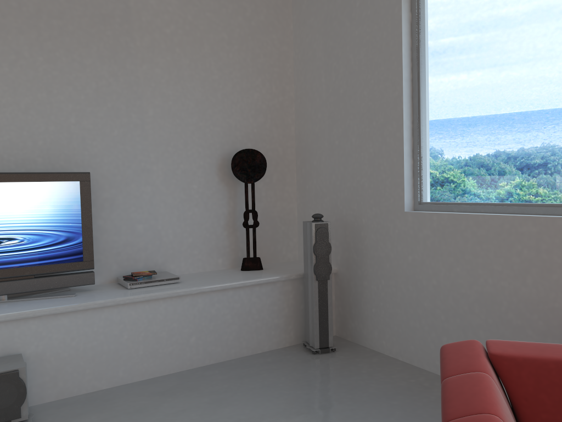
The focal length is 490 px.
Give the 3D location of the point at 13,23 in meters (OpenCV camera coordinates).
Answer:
(-2.01, -1.40, 3.66)

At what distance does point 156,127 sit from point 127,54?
64 centimetres

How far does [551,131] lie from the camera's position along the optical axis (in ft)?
9.66

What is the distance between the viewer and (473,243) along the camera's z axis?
330 centimetres

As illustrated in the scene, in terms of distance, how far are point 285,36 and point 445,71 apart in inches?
76.7

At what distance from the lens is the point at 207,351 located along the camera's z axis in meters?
3.92

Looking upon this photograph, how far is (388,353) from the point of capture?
4035mm

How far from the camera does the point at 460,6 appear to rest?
345cm

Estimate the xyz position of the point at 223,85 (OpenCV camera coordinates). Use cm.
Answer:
(-55, -118, 459)

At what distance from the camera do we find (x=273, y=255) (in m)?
4.93

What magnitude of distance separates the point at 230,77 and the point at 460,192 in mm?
2384

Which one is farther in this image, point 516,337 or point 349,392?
point 349,392

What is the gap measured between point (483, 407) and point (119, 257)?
10.7 feet

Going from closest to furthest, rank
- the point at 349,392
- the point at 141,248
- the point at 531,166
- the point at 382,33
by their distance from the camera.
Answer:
the point at 531,166
the point at 349,392
the point at 382,33
the point at 141,248

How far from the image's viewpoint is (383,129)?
3.96 meters

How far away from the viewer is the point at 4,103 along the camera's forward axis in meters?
3.64

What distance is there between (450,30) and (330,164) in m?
1.56

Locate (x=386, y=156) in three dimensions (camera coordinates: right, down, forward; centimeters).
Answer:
(85, -44, 395)

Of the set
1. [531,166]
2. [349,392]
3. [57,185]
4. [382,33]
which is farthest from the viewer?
[382,33]

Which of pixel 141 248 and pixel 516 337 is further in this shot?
pixel 141 248

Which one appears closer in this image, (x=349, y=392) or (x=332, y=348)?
(x=349, y=392)

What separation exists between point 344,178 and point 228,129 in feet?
3.95

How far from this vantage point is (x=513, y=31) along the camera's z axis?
10.2 ft
